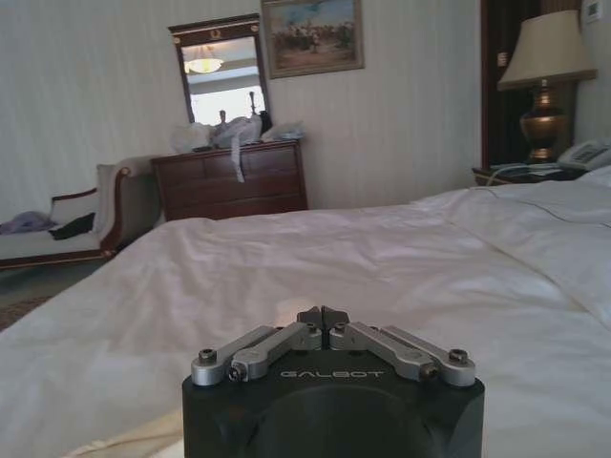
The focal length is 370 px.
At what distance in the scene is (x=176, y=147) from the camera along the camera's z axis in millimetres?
3023

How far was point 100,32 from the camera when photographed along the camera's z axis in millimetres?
3159

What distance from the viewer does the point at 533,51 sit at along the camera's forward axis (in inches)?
73.05

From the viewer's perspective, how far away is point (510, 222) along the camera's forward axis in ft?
2.853

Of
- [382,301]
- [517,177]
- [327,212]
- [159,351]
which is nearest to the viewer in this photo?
[159,351]

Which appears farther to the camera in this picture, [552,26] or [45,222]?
[45,222]

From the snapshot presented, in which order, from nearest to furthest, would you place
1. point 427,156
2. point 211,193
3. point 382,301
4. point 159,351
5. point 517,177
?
point 159,351 < point 382,301 < point 517,177 < point 211,193 < point 427,156

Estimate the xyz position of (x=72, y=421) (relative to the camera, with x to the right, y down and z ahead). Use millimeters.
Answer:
(-278, 231, 449)

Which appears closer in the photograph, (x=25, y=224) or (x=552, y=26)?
(x=552, y=26)

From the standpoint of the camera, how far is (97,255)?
2.844m

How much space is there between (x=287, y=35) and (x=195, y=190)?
1.509 m

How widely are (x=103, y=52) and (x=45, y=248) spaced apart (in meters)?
1.732

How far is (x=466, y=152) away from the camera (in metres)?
3.330

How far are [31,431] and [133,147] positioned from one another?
3.348m

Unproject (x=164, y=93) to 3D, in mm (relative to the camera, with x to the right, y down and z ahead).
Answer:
(-1199, -1209, 3273)

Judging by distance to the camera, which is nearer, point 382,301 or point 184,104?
point 382,301

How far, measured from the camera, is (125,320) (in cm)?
69.6

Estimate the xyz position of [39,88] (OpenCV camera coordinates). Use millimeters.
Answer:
(-2318, -1270, 3284)

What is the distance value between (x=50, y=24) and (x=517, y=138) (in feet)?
13.380

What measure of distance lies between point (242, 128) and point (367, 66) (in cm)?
122.1

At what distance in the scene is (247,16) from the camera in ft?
9.995

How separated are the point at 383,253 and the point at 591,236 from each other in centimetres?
41.7

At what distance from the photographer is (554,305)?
22.31 inches
